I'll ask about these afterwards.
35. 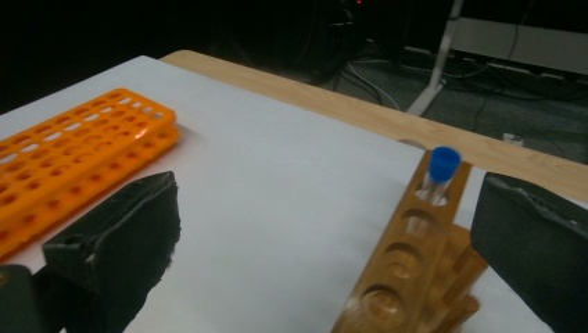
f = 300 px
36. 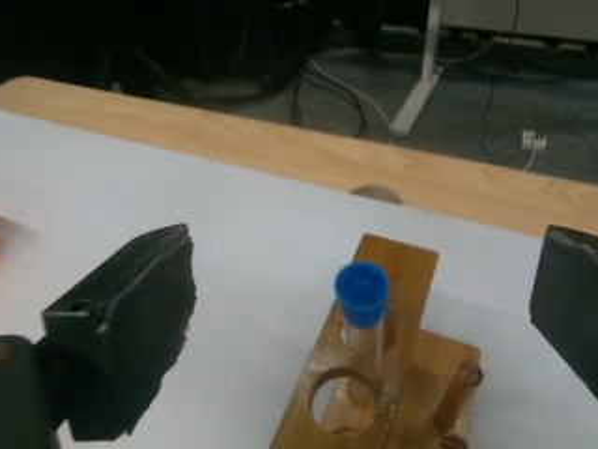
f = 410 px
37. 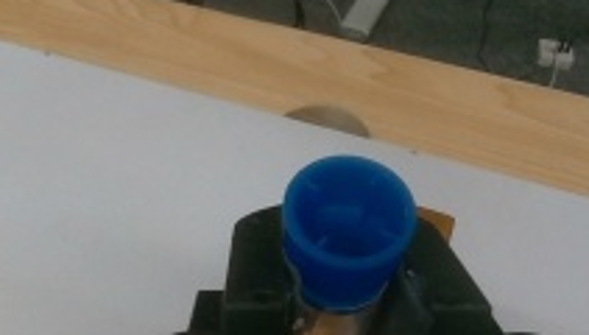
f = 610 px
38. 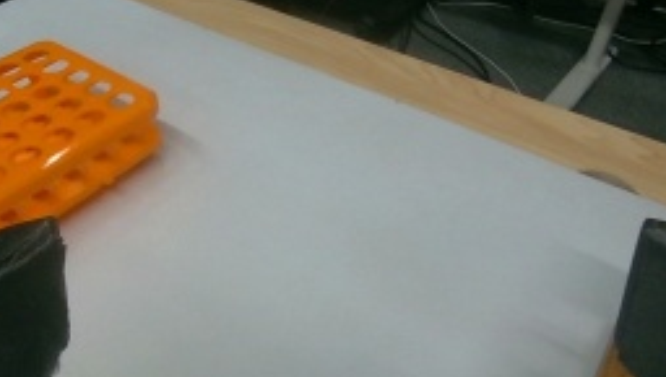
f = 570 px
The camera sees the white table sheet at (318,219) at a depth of 34.0 centimeters.
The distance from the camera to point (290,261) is 31.5 centimeters.
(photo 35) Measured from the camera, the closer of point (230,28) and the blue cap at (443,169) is the blue cap at (443,169).
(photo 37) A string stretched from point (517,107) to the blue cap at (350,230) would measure 27.6 centimeters.
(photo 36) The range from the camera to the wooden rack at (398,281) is 16.7 centimeters.
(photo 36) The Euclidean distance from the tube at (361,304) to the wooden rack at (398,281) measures 5.4 centimeters.
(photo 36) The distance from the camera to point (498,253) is 27.5 centimeters.
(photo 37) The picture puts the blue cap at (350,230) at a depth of 9.1 centimeters.
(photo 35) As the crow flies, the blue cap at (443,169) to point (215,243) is 20.6 centimeters.
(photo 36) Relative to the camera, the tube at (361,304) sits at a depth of 11.8 centimeters.
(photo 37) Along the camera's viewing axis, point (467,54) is 139.0 centimeters out.
